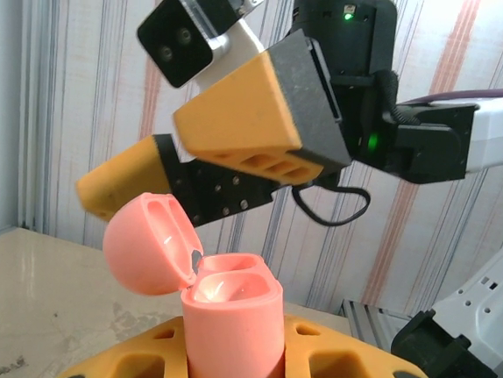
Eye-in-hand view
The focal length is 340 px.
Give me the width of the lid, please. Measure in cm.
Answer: 2.2
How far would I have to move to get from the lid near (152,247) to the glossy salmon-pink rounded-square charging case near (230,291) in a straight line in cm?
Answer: 1.9
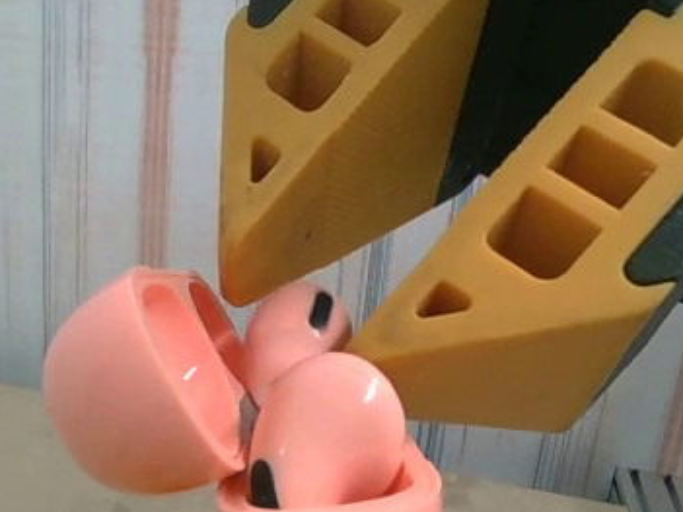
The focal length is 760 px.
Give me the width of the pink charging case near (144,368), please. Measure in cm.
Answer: 2.0
